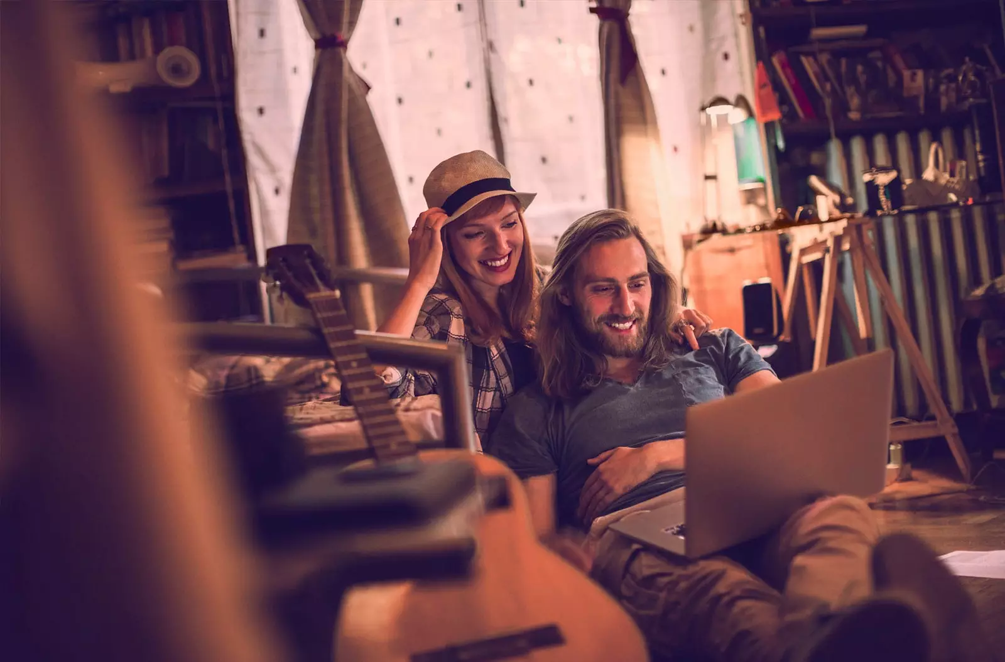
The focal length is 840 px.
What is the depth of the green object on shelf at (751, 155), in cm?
319.7
